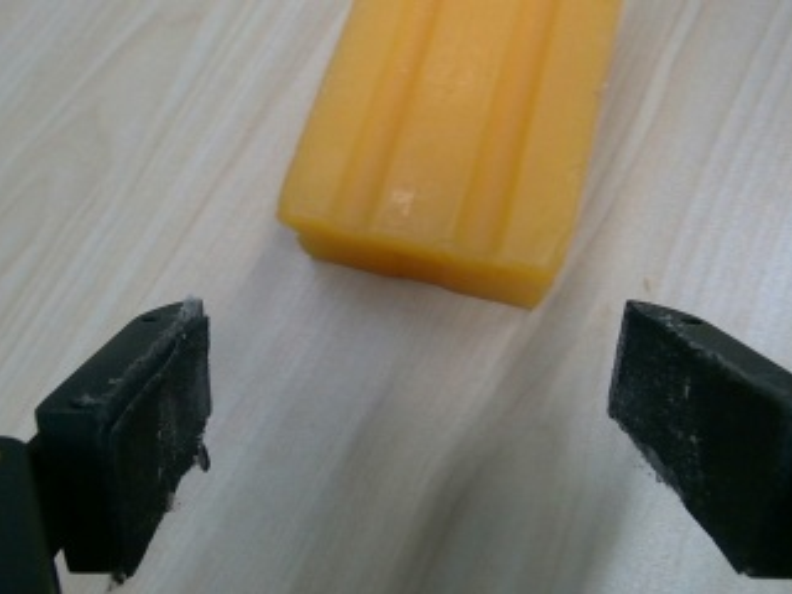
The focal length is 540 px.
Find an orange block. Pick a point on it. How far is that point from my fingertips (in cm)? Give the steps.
Where the fingertips would meet: pixel (409, 332), depth: about 11.4 cm
Orange block: pixel (459, 137), depth: about 13.0 cm
Forward = object depth - fingertip depth = 13.0 - 11.4 = 1.6 cm
Right of the fingertips: about 1.3 cm
Down from the fingertips: about -4.6 cm
Total distance = sqrt(forward^2 + right^2 + down^2) = sqrt(1.6^2 + 1.3^2 + (-4.6)^2) = 5.0 cm
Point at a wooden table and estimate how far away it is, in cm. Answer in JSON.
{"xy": [25, 149], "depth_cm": 19.4}
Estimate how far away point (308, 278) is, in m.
0.161
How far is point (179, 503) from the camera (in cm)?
14.7
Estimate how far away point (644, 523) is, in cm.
12.8
